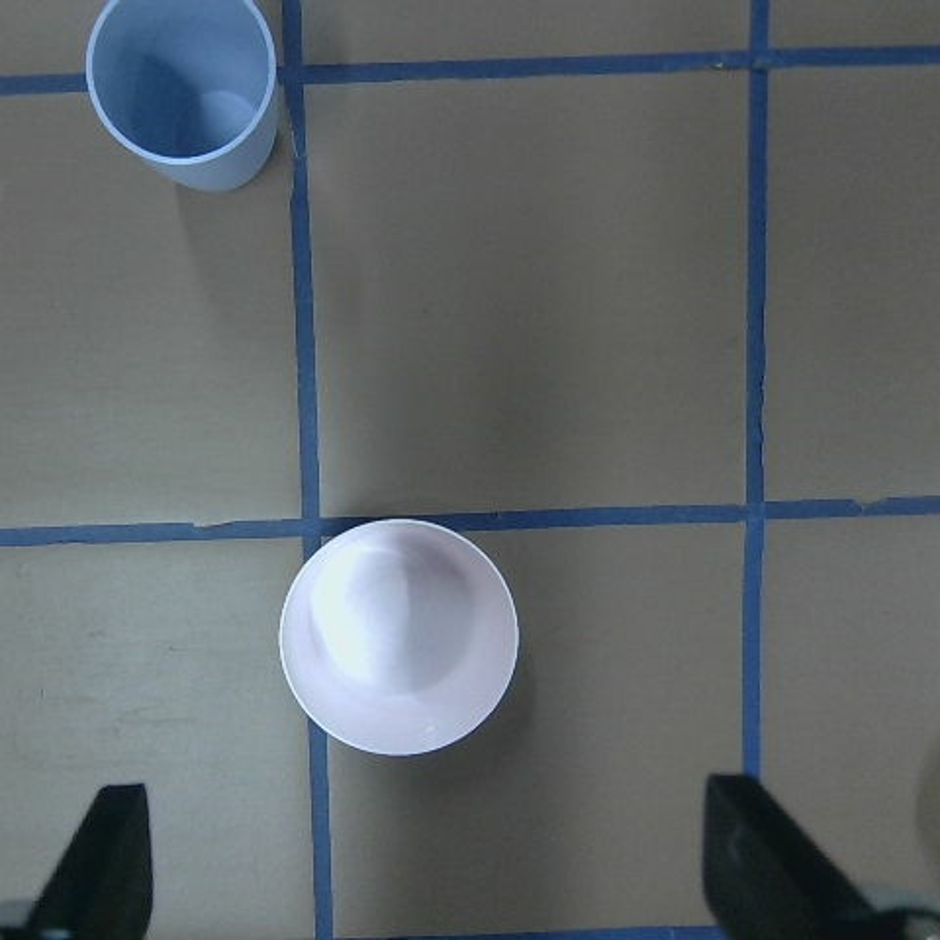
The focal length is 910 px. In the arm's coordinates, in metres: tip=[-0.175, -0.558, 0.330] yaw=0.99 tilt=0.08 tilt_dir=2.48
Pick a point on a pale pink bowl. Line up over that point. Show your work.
Pale pink bowl: pixel (396, 635)
Where the gripper would land: (374, 562)
Gap right in the image ≈ 0.011 m
Gap up in the image ≈ -0.041 m
Image right, in the arm's axes = (cos(yaw), sin(yaw)) = (cos(0.99), sin(0.99)) = (0.549, 0.836)
Image up, in the arm's axes = (-sin(yaw), cos(yaw)) = (-0.836, 0.549)
Move = gap right × image right + gap up × image up = 0.011 × (0.549, 0.836) + (-0.041) × (-0.836, 0.549) = (0.040, -0.013) m
Goal = tip + move = (-0.175, -0.558) + (0.040, -0.013) = (-0.135, -0.571) m
Distance to move = √(0.040² + (-0.013)²) = 0.042 m
Lined up already (within 0.02 m)? 0.042 ≥ 0.02, so no
